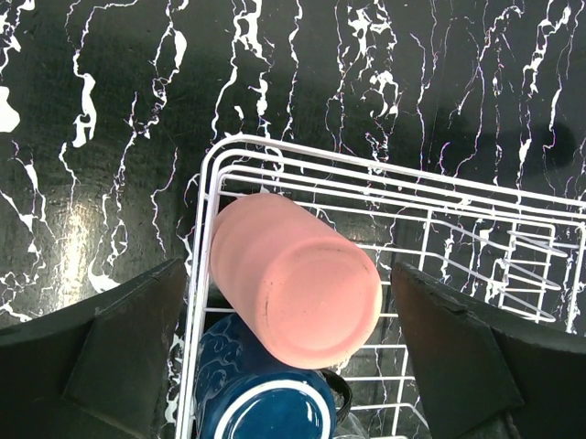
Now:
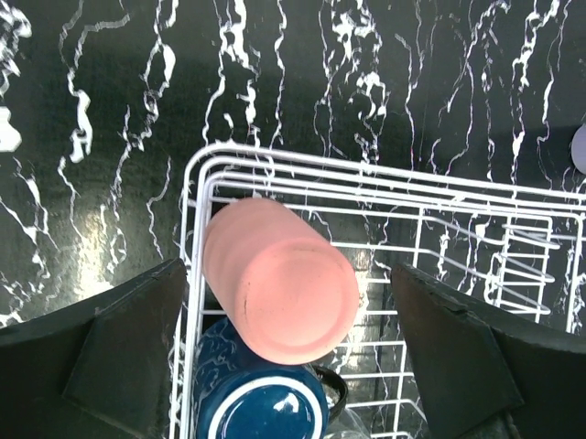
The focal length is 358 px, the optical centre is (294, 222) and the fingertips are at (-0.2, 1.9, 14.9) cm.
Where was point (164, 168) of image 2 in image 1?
[170, 159]
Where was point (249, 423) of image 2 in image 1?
[256, 428]
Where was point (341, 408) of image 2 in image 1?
[346, 412]
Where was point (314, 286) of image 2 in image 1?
[338, 288]
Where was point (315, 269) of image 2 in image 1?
[340, 271]
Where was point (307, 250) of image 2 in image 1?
[332, 250]
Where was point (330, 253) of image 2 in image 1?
[356, 254]
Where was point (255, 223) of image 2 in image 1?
[270, 220]
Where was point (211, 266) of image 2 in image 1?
[221, 263]
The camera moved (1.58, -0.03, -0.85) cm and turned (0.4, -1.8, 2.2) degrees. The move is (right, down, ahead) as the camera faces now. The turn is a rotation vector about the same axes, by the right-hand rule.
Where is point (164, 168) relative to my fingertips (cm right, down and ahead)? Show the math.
Match in image 1: (170, 159)
Lens distortion: small
Corrected for the turn = (170, 159) rotated by (-0.4, 1.8, -2.2) degrees = (180, 167)
Parallax in x = 180 - 164 = 16 px
Pixels from centre = 180 - 294 = -114 px
Depth = (focal length · move right - pixels from centre · move ahead) / parallax = (358 · 1.58 - (-114) · (-0.85)) / 16 = (565.64 - 96.9) / 16 = 468.74 / 16 = 29.3 cm
Right of the camera = (x - centre x) · depth / focal length = (164 - 294) · 29.3 / 358 = -10.6 cm
Down from the camera = (y - centre y) · depth / focal length = (168 - 222) · 29.3 / 358 = -4.4 cm
Offset = (right, down, depth) - fingertips = (-10.6, -4.4, 29.3) - (-0.2, 1.9, 14.9) = (-10.4, -6.3, 14.4) cm
Between the fingers? no
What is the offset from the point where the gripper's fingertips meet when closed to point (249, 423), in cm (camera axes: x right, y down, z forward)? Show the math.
Match in image 1: (256, 428)
Lens distortion: small
Corrected for the turn = (256, 428) rotated by (-0.4, 1.8, -2.2) degrees = (275, 432)
Parallax in x = 275 - 249 = 26 px
Pixels from centre = 275 - 294 = -19 px
Depth = (focal length · move right - pixels from centre · move ahead) / parallax = (358 · 1.58 - (-19) · (-0.85)) / 26 = (565.64 - 16.15) / 26 = 549.49 / 26 = 21.1 cm
Right of the camera = (x - centre x) · depth / focal length = (249 - 294) · 21.1 / 358 = -2.7 cm
Down from the camera = (y - centre y) · depth / focal length = (423 - 222) · 21.1 / 358 = 11.8 cm
Offset = (right, down, depth) - fingertips = (-2.7, 11.8, 21.1) - (-0.2, 1.9, 14.9) = (-2.5, 9.9, 6.2) cm
Between the fingers? no
